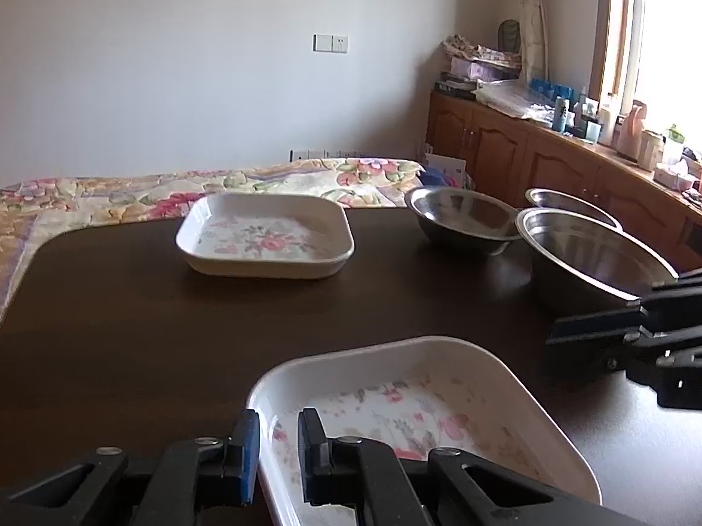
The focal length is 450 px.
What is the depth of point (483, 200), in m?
0.44
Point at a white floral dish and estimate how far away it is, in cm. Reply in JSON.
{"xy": [245, 236], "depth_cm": 40.6}
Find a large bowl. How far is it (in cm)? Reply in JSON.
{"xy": [540, 198], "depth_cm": 48.2}
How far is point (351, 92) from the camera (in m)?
1.99
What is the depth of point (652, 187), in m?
0.99
